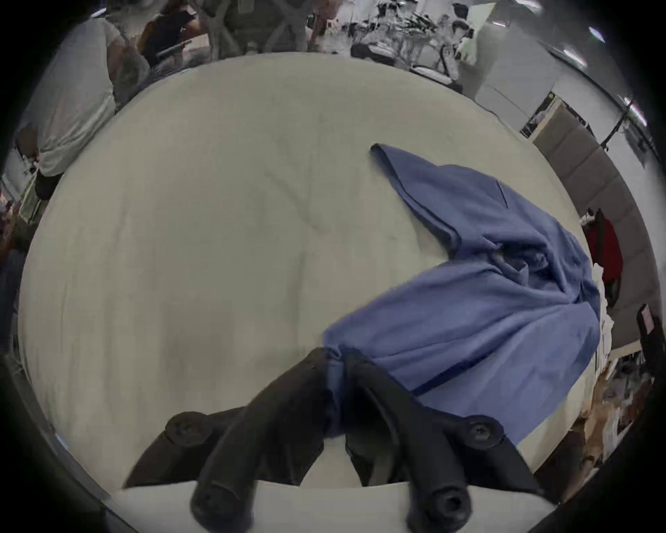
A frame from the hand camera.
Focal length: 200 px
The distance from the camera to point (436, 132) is 26.4cm.
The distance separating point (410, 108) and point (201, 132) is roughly 37.3cm.
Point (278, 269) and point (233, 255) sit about 3.8cm from each other.
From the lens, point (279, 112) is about 22.2cm away.
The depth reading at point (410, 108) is 29.0cm.
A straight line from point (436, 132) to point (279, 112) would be 26.3cm long.
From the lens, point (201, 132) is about 19.4cm away.
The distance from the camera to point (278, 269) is 14.2cm.
